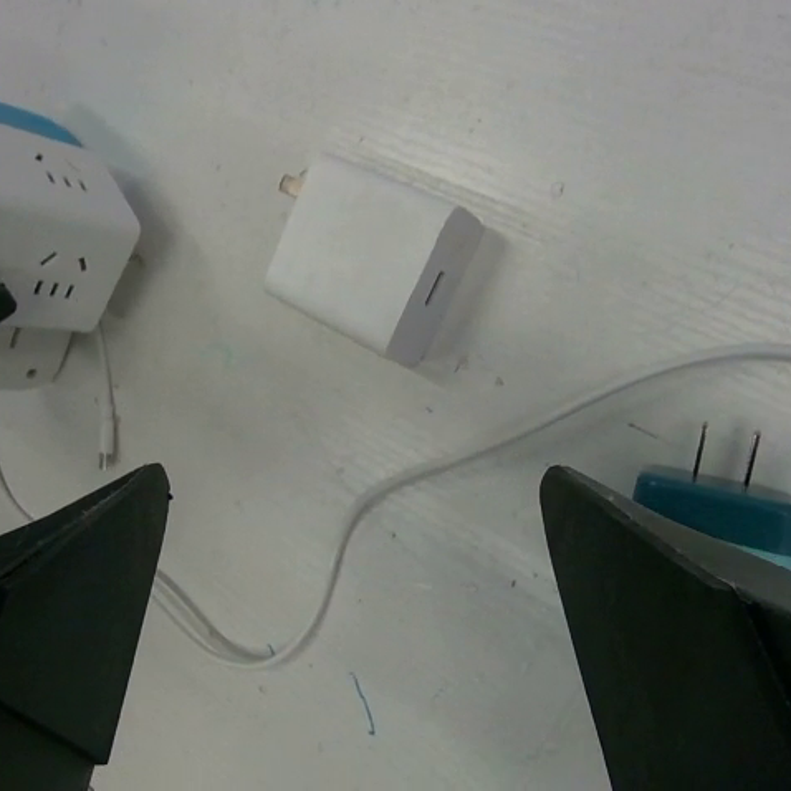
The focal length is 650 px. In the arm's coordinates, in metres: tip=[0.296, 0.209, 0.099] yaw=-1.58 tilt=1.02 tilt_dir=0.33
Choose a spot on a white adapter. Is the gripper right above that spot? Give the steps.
White adapter: at (373, 254)
Where the gripper would land: (474, 467)
Offset right in the image ≈ -0.022 m
Offset up in the image ≈ 0.069 m
Image right, in the arm's axes = (cos(yaw), sin(yaw)) = (cos(-1.58), sin(-1.58)) = (-0.009, -1.000)
Image up, in the arm's axes = (-sin(yaw), cos(yaw)) = (1.000, -0.009)
Move = offset right × image right + offset up × image up = -0.022 × (-0.009, -1.000) + 0.069 × (1.000, -0.009) = (0.069, 0.021) m
Target = tip + move = (0.296, 0.209) + (0.069, 0.021) = (0.365, 0.230) m
Distance to move = √(0.069² + 0.021²) = 0.072 m
Lined up (within 0.02 m)? 0.072 ≥ 0.02, so no
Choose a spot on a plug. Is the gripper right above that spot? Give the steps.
Plug: at (760, 518)
Where the gripper would land: (474, 467)
Offset right in the image ≈ 0.083 m
Offset up in the image ≈ -0.010 m
Image right, in the arm's axes = (cos(yaw), sin(yaw)) = (cos(-1.58), sin(-1.58)) = (-0.009, -1.000)
Image up, in the arm's axes = (-sin(yaw), cos(yaw)) = (1.000, -0.009)
Move = offset right × image right + offset up × image up = 0.083 × (-0.009, -1.000) + (-0.010) × (1.000, -0.009) = (-0.011, -0.083) m
Target = tip + move = (0.296, 0.209) + (-0.011, -0.083) = (0.285, 0.126) m
Distance to move = √((-0.011)² + (-0.083)²) = 0.084 m
Lined up (within 0.02 m)? 0.084 ≥ 0.02, so no
